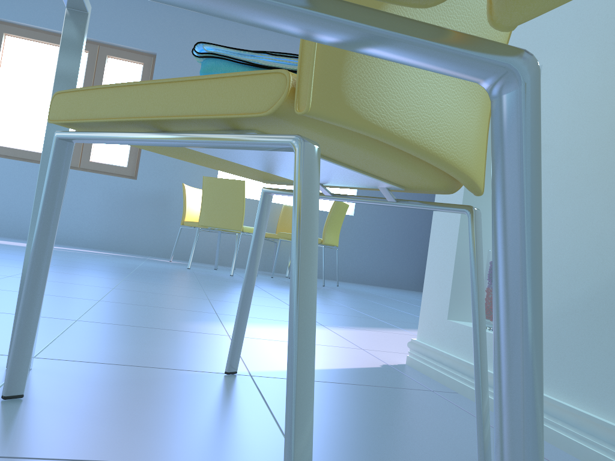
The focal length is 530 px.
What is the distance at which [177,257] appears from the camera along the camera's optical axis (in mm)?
5237

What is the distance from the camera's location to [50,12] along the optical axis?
4.98 meters

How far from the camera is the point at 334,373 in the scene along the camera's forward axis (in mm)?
1051

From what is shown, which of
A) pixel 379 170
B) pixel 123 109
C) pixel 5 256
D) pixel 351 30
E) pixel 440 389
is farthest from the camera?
pixel 5 256

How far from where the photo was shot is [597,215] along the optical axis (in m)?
0.78

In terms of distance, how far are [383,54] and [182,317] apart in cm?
138

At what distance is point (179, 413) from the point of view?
0.68 m

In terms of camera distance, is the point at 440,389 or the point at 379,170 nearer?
the point at 379,170

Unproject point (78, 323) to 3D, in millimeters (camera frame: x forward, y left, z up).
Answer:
(1190, 511, -209)

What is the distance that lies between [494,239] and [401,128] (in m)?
0.27

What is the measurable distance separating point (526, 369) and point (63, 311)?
4.33ft

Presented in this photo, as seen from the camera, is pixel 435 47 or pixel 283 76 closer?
pixel 435 47

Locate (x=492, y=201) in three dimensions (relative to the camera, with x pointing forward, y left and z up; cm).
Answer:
(22, -8, 1)

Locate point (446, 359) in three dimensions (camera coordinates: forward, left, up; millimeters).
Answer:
(1092, -285, -265)

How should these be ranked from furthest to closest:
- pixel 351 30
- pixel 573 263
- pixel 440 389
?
pixel 440 389, pixel 573 263, pixel 351 30

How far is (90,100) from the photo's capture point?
0.59 metres

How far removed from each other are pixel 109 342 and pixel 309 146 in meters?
0.80

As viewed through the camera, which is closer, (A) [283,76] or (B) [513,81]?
(B) [513,81]

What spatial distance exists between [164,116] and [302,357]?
0.90ft

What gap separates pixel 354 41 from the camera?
20 centimetres

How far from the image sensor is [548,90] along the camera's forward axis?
0.93 m

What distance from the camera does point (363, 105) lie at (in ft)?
1.44

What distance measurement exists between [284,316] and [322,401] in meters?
1.04
